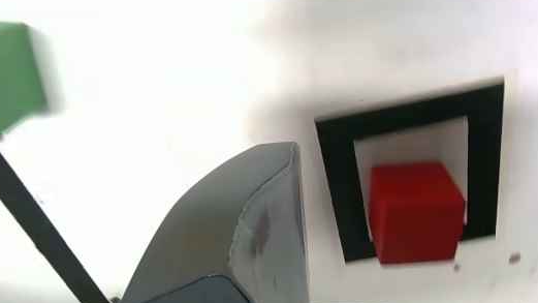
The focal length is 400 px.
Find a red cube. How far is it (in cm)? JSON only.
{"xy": [414, 211], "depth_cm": 20.2}
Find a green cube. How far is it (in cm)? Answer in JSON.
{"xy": [3, 81], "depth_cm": 16.9}
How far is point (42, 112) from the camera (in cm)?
20.6
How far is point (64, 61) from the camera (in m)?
0.192
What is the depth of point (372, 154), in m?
0.224
